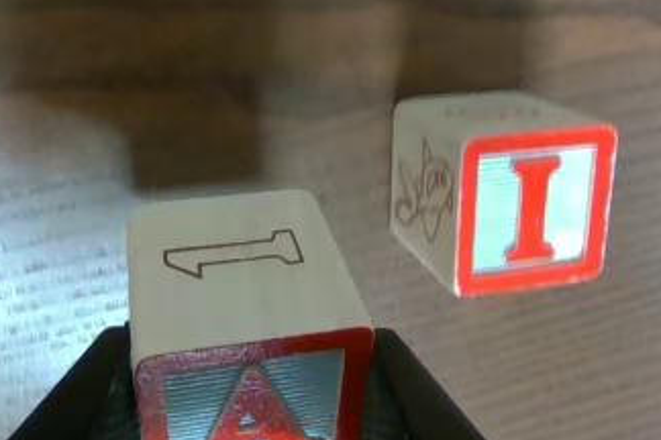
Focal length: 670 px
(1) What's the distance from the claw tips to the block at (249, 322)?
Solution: Something like 1.7 centimetres.
